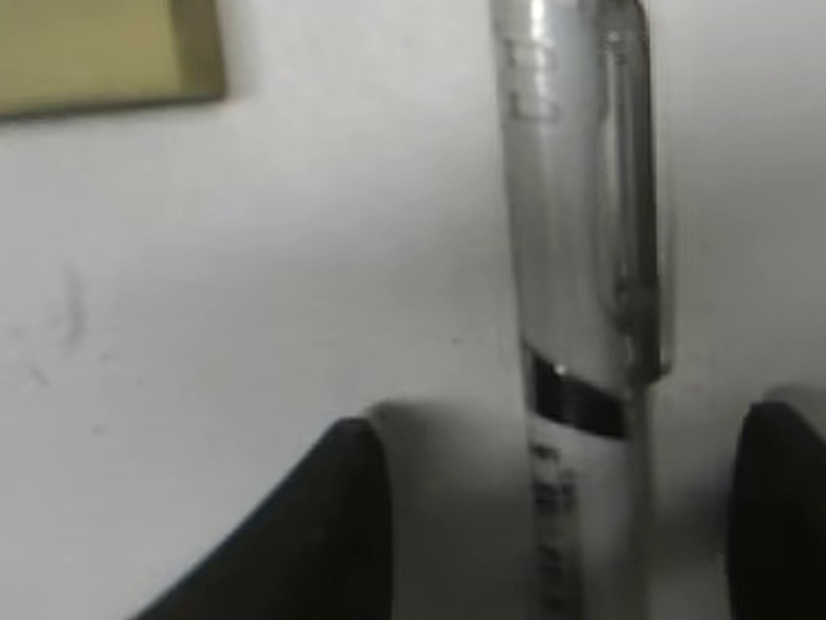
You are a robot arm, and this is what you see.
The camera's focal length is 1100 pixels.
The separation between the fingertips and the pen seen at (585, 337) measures 0.021 m.
